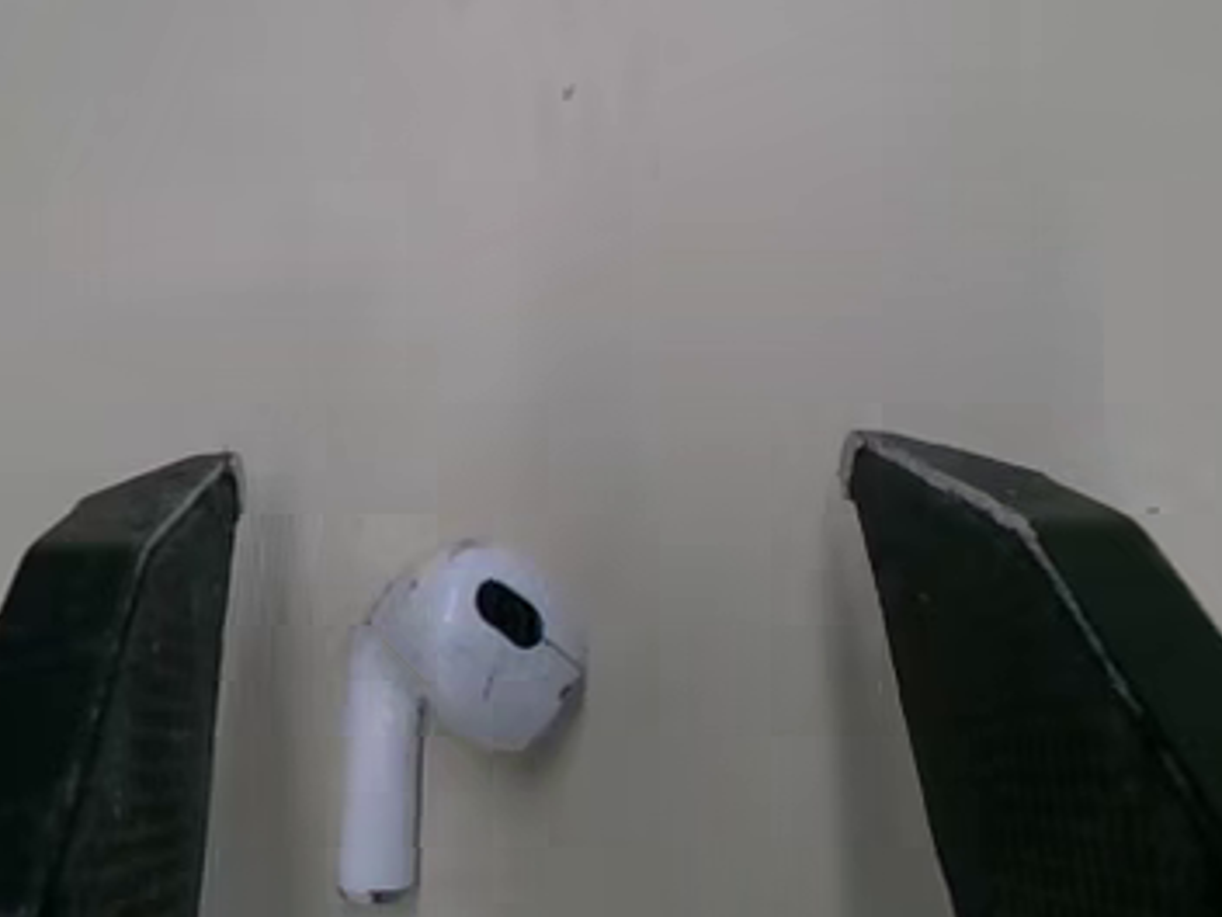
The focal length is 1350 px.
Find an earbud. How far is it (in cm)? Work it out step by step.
Location: (463, 644)
Edges: (343, 801), (541, 577)
Size in the image = √((541 − 343)² + (801 − 577)²) = 299 px
True size ≈ 2.4 cm
Depth = focal length × true size / size in the image = 1350 × 2.4 / 299 = 10.8 cm
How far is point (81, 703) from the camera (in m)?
0.068
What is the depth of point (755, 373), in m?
0.116
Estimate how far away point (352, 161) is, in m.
0.120
